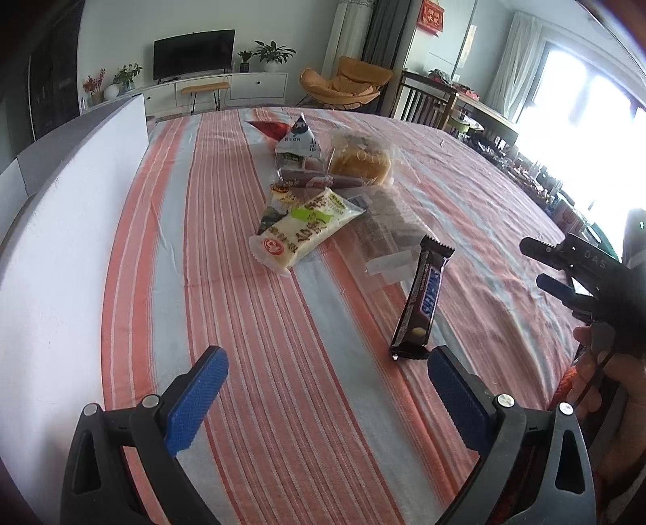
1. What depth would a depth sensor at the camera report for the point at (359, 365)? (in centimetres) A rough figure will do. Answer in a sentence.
The camera is 15 cm from the point at (359, 365).
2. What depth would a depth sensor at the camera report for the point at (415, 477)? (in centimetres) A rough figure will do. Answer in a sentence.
The camera is 10 cm from the point at (415, 477).
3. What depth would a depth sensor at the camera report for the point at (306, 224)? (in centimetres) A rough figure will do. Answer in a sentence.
The camera is 18 cm from the point at (306, 224).
